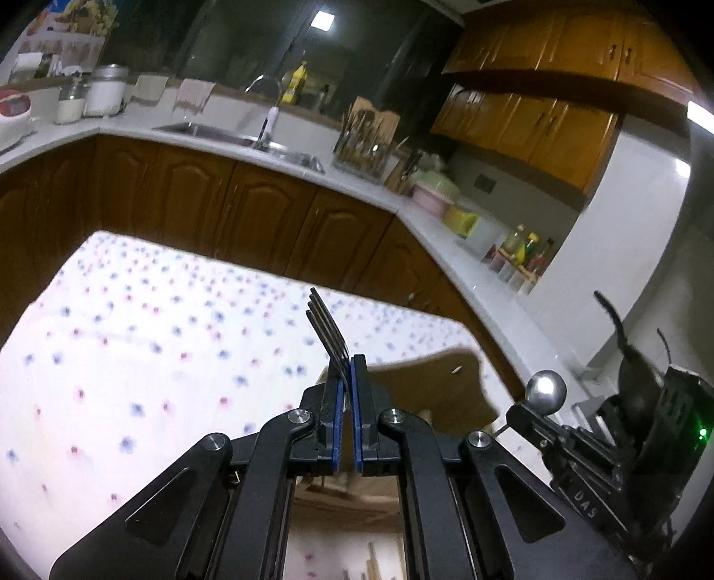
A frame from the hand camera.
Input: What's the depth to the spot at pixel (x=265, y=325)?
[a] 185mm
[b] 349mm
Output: b
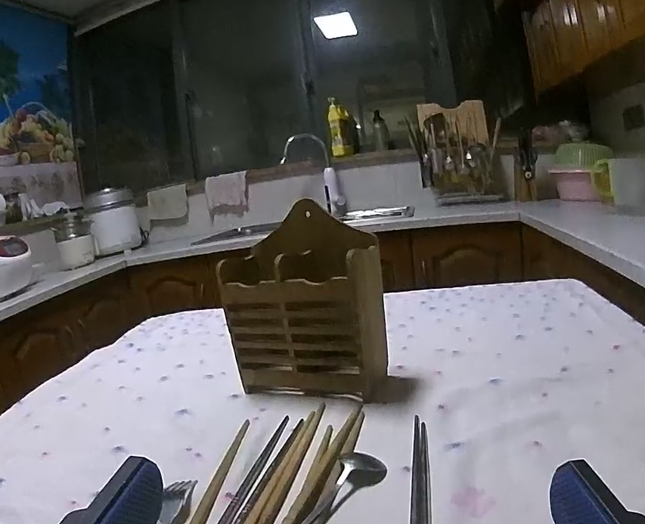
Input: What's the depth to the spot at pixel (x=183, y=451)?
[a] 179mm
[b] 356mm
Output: b
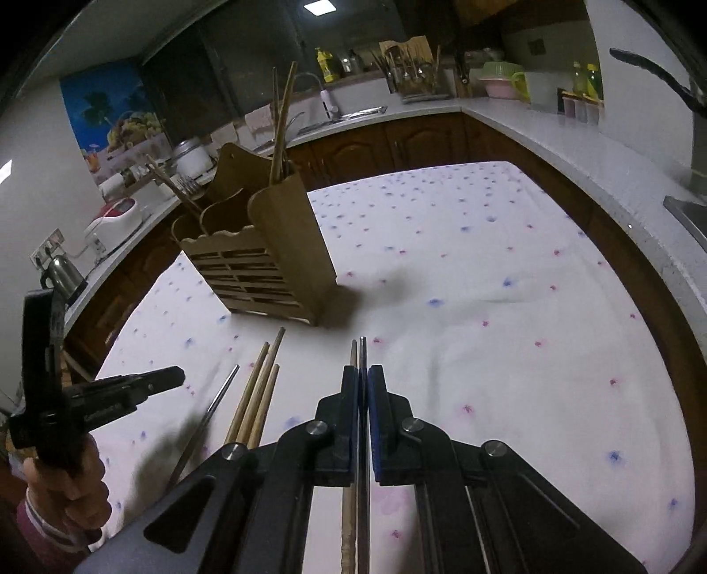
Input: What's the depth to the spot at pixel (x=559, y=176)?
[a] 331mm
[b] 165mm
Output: a
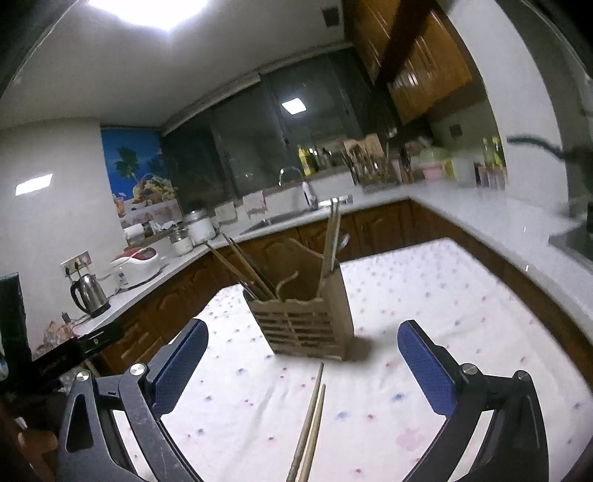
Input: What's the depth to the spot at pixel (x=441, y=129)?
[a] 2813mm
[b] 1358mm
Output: b
